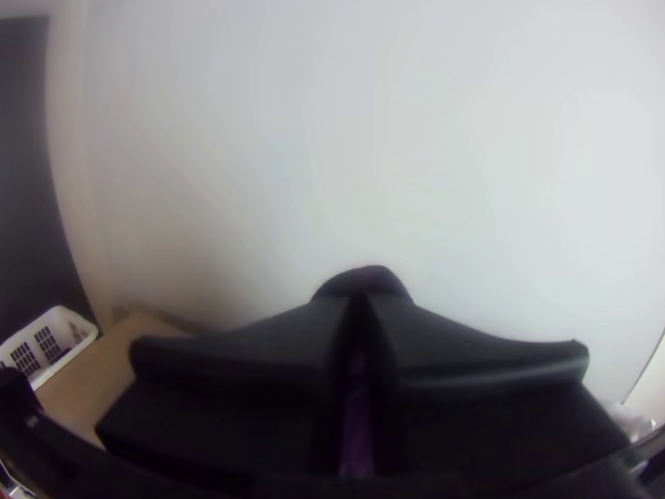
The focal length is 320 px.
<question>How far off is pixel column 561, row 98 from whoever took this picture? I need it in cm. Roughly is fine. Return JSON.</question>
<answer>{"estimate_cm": 39}</answer>
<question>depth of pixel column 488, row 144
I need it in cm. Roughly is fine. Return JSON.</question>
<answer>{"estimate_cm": 48}</answer>
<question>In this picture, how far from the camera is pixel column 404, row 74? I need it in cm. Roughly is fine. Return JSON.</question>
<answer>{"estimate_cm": 48}</answer>
